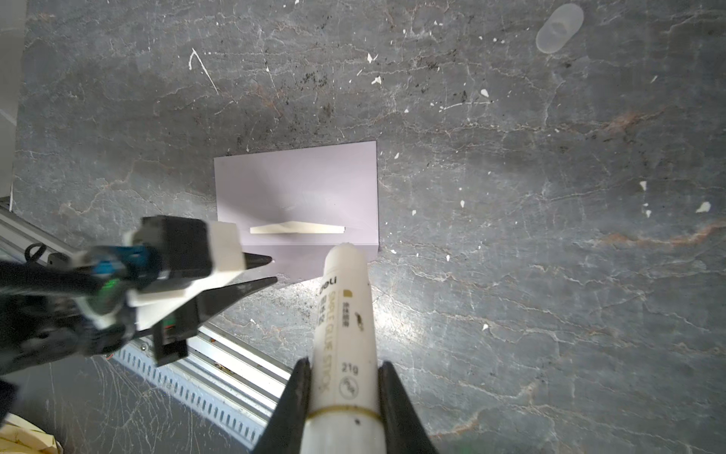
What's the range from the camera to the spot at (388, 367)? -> I'd say 8.6 centimetres.
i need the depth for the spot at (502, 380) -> It's about 27.3 centimetres away.
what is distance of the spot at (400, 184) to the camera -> 28.4 centimetres or so.
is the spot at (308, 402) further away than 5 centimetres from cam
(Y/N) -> Y
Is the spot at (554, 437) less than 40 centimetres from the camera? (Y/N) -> Y
